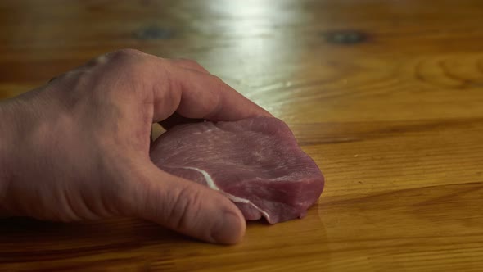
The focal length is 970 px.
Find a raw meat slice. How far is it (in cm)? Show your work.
Location: (244, 165)
Opposite edges: (159, 137), (321, 189)
Size in the image = sqrt((321 - 159)^2 + (189 - 137)^2) = 170 px
Actual size: about 9.0 cm
Distance = focal length * actual size / size in the image = 970 * 9.0 / 170 = 51.4 cm
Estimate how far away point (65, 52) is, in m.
0.692
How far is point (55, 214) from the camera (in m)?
0.473
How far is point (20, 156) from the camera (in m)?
0.464
